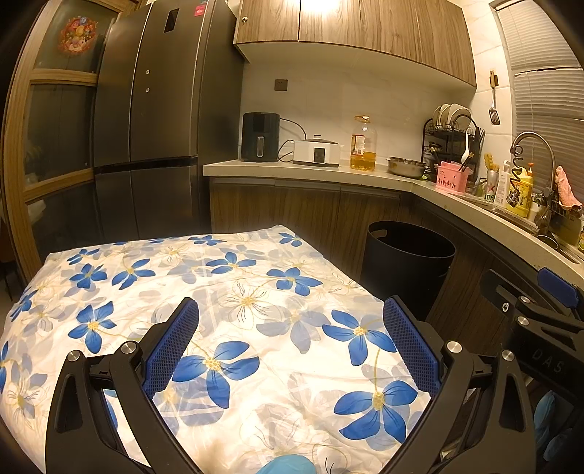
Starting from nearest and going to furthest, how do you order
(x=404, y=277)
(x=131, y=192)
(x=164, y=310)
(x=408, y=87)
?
(x=164, y=310)
(x=404, y=277)
(x=131, y=192)
(x=408, y=87)

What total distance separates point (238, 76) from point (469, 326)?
172.6cm

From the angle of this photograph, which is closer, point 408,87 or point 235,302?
point 235,302

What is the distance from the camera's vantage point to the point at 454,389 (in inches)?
1.68

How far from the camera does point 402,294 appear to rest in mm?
417

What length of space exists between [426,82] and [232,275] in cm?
172.7

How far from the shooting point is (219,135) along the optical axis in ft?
3.61

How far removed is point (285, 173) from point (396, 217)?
1.869 ft

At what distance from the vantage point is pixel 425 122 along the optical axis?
1.27 metres

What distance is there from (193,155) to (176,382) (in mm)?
902

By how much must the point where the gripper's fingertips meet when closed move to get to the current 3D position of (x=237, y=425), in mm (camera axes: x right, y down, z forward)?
(-51, 147, 27)

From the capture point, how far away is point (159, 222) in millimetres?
954

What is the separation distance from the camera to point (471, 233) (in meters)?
0.52

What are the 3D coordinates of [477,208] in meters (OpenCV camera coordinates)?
(0.551, -0.087, 0.490)

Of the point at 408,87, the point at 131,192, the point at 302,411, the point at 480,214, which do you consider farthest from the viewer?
the point at 408,87

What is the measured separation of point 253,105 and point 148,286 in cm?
141.2

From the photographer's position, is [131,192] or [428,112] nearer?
[131,192]

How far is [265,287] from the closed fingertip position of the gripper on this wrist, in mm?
252

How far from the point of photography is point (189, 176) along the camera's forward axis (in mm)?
866

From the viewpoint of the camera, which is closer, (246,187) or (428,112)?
(246,187)

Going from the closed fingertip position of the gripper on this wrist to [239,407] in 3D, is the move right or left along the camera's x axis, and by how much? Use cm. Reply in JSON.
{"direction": "left", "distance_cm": 5.2}

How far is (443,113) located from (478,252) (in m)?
1.03

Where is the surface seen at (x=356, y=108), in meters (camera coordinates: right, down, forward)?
(0.448, -0.881, 1.303)

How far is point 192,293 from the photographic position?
33.8cm

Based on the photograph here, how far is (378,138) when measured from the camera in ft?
4.47

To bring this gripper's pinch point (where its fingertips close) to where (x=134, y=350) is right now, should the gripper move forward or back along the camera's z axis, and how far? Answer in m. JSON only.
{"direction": "back", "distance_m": 0.069}

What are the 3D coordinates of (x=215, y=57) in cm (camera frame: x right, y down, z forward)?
(-36.7, -88.8, 79.5)
